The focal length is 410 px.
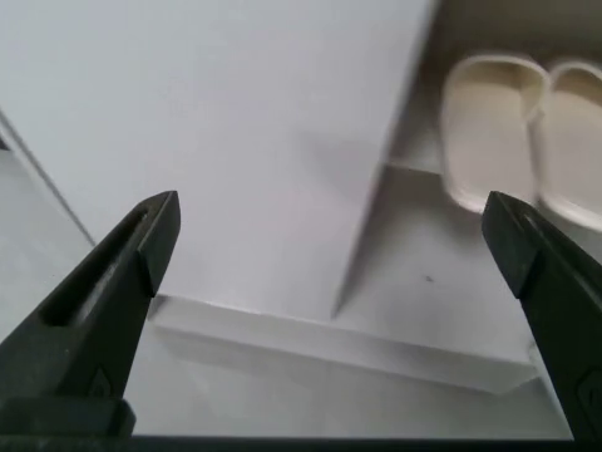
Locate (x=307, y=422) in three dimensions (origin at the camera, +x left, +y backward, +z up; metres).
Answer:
(-0.010, -0.559, -0.270)

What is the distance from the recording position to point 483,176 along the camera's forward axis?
318 mm

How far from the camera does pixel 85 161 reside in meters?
0.289

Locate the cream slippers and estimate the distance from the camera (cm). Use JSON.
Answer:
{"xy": [547, 132], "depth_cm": 34.4}

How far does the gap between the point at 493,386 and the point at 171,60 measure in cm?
59.4

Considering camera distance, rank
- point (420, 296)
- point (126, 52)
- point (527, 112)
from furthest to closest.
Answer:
1. point (420, 296)
2. point (527, 112)
3. point (126, 52)

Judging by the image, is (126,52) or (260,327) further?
(260,327)

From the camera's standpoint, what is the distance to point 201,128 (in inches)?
9.66

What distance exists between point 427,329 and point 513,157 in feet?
0.772

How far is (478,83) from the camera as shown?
14.95 inches

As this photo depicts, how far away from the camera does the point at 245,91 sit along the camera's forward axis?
21.7 centimetres

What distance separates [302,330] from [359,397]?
12.3 centimetres

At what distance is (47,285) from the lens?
66.0 centimetres

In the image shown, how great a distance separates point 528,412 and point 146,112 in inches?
24.44

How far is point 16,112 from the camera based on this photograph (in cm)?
25.9

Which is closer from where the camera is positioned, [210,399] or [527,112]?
[527,112]

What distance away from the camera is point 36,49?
217 mm

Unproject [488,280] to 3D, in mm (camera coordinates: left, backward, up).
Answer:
(-234, -503, -68)
